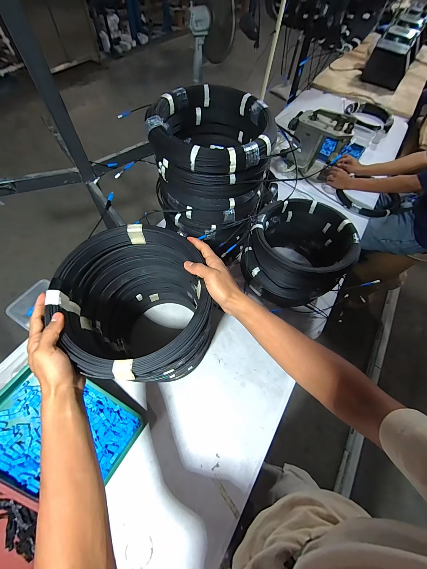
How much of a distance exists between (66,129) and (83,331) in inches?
21.48

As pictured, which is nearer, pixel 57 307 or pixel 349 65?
pixel 57 307

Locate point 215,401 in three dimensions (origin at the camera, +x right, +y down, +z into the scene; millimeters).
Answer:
(6, 336, 638)

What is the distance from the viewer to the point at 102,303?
49.6 cm

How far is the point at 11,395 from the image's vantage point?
522 mm

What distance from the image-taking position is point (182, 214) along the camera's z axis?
63.4 centimetres

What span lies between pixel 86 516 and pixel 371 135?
1799 mm

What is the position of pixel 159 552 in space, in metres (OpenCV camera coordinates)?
(-0.118, 0.584, 0.484)

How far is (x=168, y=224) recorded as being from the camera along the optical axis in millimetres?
718

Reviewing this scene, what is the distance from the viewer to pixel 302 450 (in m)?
1.20

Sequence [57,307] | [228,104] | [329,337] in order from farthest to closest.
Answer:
[329,337]
[228,104]
[57,307]

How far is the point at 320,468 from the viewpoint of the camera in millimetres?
1143

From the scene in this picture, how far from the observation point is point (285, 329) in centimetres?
33.5

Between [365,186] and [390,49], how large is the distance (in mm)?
1307

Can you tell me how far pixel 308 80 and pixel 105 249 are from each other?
79.33 inches

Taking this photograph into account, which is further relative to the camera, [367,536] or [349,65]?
[349,65]

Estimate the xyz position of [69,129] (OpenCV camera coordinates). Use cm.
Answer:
(-38.3, -41.2, 58.9)

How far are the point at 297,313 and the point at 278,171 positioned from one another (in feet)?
2.65

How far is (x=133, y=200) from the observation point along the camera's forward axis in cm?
192.0

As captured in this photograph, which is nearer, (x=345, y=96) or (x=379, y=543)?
(x=379, y=543)

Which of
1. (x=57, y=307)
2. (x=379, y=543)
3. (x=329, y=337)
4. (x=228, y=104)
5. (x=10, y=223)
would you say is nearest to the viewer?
(x=379, y=543)

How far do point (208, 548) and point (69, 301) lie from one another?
60.5 centimetres

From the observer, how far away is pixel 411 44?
1464 millimetres
